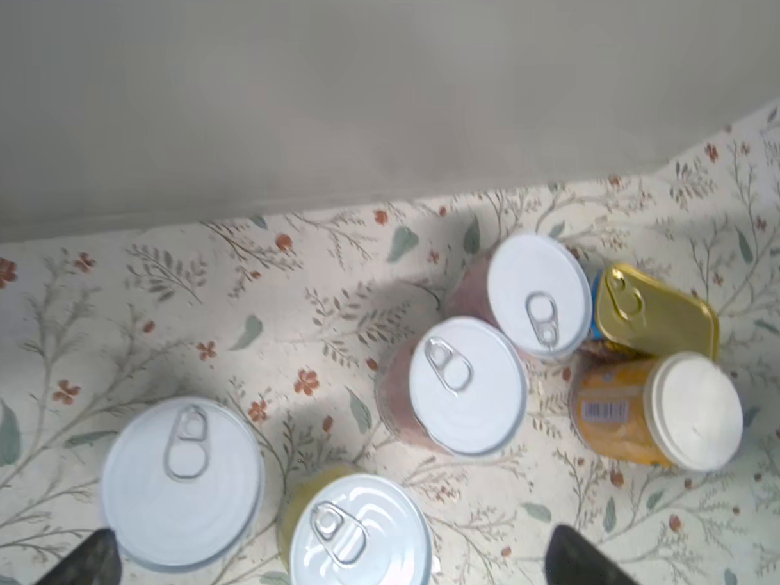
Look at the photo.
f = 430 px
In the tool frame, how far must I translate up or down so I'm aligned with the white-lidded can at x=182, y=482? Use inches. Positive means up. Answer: -3
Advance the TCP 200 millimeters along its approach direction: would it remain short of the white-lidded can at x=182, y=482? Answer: no
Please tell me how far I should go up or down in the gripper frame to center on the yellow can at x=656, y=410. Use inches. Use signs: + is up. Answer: -3
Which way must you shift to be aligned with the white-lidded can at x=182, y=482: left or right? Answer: left
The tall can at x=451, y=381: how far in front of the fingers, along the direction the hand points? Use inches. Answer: 6
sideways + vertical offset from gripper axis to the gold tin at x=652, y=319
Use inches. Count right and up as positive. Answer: [9, -2]
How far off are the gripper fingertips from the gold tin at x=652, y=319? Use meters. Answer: 0.31
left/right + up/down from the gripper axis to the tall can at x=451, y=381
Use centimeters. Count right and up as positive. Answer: [7, -6]
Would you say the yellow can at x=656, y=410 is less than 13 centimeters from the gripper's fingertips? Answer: no
